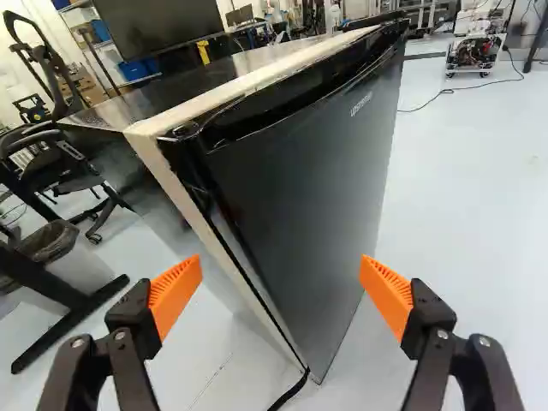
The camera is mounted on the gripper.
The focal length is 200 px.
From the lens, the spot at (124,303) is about 116 mm away.
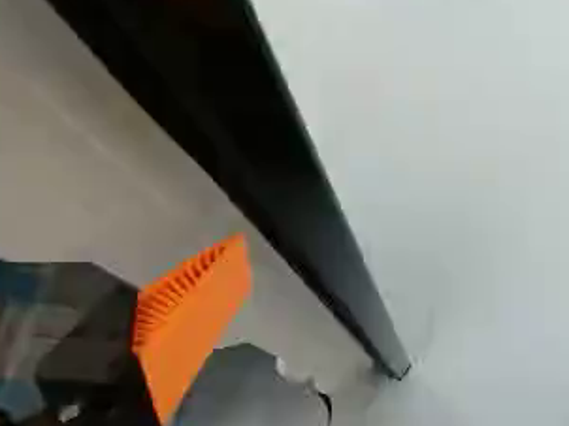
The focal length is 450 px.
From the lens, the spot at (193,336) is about 163 mm away.
